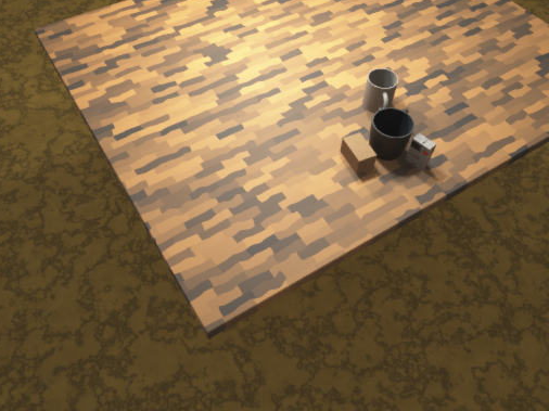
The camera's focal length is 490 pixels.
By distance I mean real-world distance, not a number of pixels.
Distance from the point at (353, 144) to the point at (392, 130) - 12.1 cm
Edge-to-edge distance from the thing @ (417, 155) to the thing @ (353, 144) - 7.9 cm
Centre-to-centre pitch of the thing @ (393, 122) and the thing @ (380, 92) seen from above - 14.5 cm
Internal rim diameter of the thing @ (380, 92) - 6.7 cm
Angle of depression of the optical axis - 55°
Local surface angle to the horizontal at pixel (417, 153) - 90°
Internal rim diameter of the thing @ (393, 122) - 8.5 cm
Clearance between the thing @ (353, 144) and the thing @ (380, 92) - 9.2 cm
